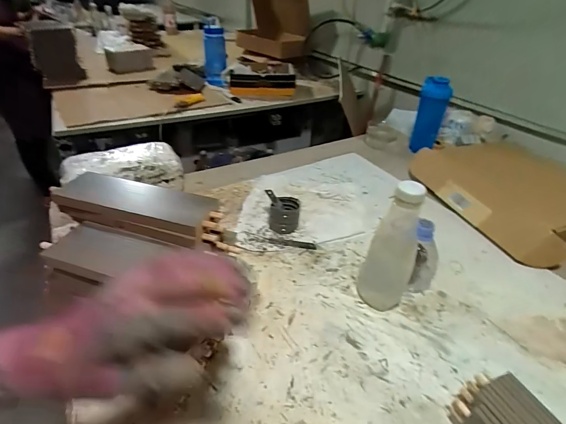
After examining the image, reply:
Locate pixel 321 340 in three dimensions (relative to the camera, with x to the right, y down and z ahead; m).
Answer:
(0.059, 0.199, 0.528)

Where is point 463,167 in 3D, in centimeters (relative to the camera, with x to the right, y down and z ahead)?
(47.9, -11.9, 90.1)

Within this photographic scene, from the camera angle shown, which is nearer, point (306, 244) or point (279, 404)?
point (279, 404)

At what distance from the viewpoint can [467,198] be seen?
79.4cm

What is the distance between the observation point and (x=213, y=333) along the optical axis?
21.1 centimetres

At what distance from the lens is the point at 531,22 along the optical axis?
119.9 cm

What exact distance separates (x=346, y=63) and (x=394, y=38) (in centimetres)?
31.9

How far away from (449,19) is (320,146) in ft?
2.03

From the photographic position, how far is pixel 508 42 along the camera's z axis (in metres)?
1.28

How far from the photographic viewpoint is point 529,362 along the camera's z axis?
1.687 feet

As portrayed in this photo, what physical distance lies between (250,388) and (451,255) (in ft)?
1.58

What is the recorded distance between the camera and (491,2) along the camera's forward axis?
3.600 ft

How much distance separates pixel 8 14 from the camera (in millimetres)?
2051

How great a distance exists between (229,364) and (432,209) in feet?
1.94

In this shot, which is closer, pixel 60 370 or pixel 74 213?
pixel 60 370

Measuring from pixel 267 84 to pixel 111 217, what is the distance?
145.2cm

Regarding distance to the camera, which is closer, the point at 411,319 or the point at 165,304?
the point at 165,304

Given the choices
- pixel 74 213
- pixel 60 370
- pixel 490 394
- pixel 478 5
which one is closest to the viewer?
pixel 60 370

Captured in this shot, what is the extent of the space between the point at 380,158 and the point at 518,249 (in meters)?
0.53

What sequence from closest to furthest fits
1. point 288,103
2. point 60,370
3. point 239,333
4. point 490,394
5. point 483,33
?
point 60,370 < point 490,394 < point 239,333 < point 483,33 < point 288,103

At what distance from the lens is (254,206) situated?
809mm

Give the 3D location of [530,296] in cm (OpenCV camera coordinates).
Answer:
(44.4, 15.3, 61.1)

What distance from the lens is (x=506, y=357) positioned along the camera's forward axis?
1.702 ft
